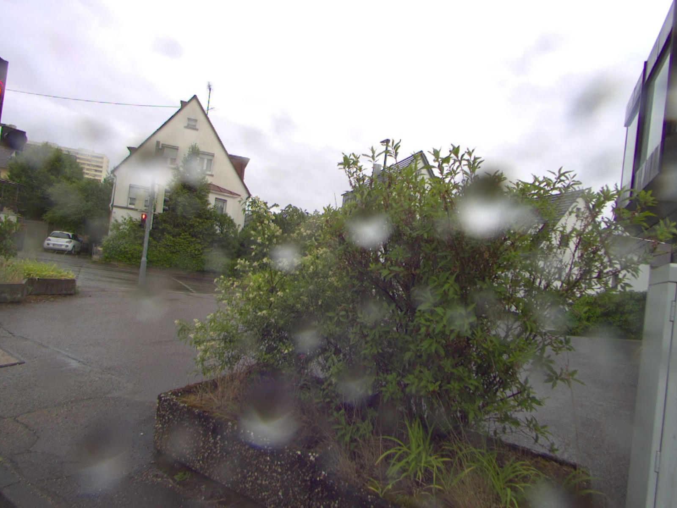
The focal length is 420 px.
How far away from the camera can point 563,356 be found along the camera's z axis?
8.32 ft

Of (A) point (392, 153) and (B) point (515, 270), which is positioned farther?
(A) point (392, 153)

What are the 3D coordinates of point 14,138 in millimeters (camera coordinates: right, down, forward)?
(-4283, -1465, 5399)

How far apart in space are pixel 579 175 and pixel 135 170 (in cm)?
2784

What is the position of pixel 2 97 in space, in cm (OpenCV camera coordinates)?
(-434, -195, 529)

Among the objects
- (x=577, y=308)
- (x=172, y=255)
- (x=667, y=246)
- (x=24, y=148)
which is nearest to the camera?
(x=667, y=246)

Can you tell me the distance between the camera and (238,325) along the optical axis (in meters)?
7.65

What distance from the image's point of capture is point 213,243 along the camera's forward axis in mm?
27682

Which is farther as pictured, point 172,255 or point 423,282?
point 172,255

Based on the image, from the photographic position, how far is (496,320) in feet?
7.30

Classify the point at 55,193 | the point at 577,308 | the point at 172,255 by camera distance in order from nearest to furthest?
1. the point at 577,308
2. the point at 172,255
3. the point at 55,193

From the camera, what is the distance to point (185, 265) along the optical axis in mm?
24070

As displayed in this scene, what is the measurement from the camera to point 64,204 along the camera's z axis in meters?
30.5

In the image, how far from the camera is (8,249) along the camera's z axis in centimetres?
786

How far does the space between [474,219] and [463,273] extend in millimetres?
309

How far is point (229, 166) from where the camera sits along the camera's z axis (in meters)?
27.9

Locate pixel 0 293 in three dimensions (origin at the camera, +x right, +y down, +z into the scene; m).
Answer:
(-5.52, 0.62, 6.60)

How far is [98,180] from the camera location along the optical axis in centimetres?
3023

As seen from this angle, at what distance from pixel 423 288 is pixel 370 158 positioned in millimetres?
818

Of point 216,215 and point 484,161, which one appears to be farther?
point 216,215

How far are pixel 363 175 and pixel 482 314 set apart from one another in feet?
3.47

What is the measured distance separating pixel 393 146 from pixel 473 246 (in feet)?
2.51

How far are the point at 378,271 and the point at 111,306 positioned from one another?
7492 mm
